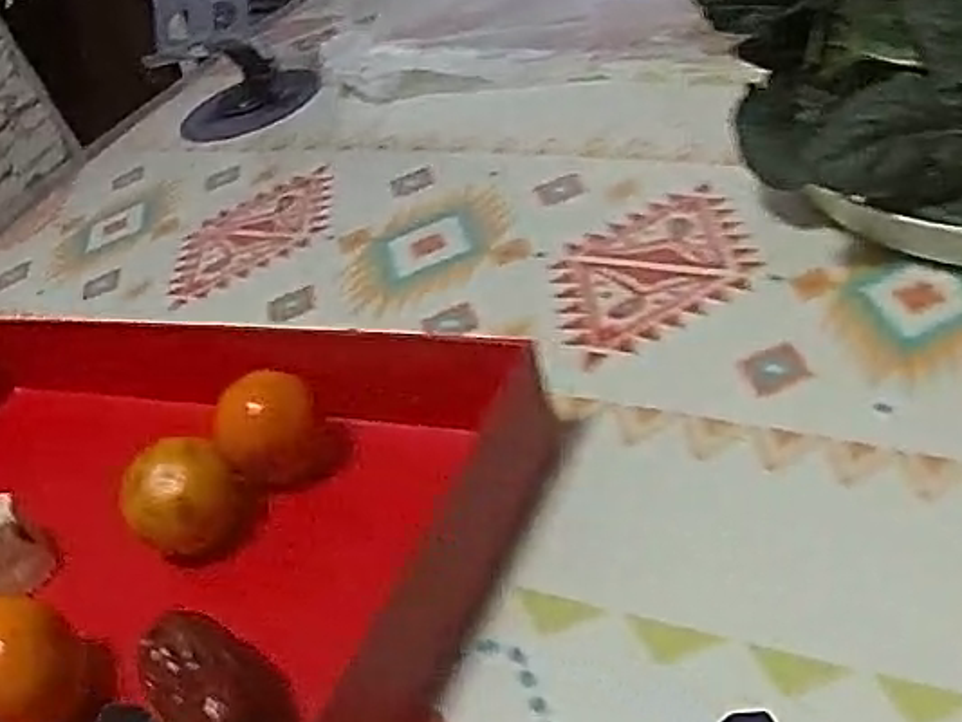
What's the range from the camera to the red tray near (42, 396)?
39.9 cm.

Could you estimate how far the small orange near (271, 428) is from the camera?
30.2 cm.

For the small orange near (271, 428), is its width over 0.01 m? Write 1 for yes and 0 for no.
1

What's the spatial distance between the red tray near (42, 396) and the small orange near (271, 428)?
14.1 cm.

